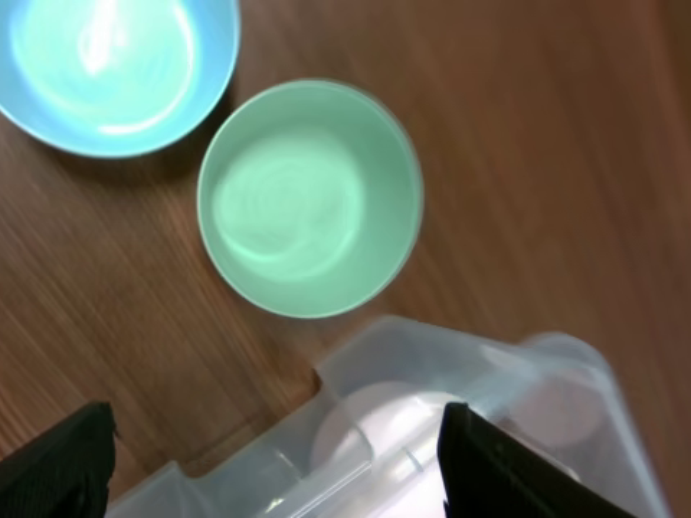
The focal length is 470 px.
Operator: A crop window starts centred on the image; to bring it closer to the light blue cup at pixel [101, 71], should it slide right or left?
Robot: left
Operator: Which edge of the image, left or right, is the gripper closer to than the light blue cup at pixel [101, 71] is?
Robot: right
